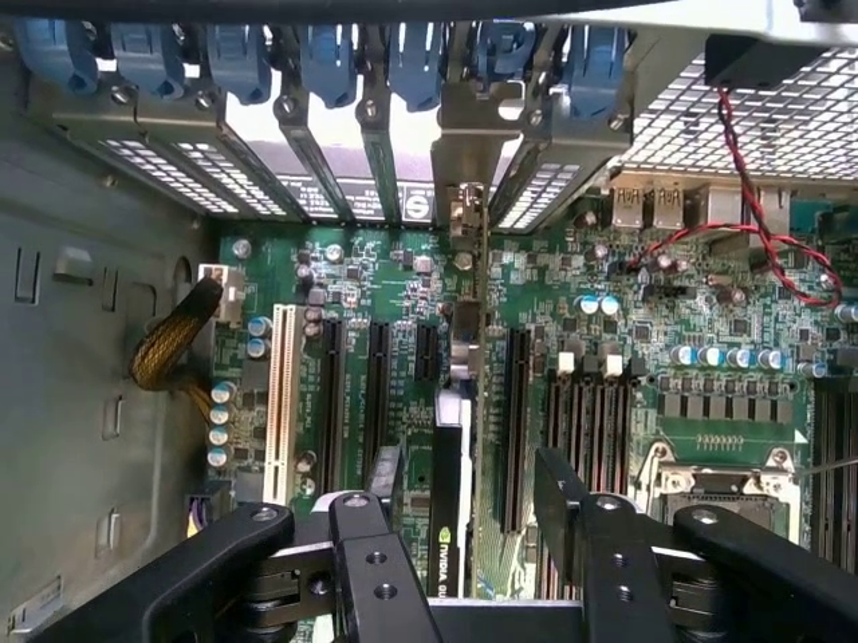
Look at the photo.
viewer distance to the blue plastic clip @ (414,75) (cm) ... 11.9
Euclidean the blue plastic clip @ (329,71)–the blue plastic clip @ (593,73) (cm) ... 5.9
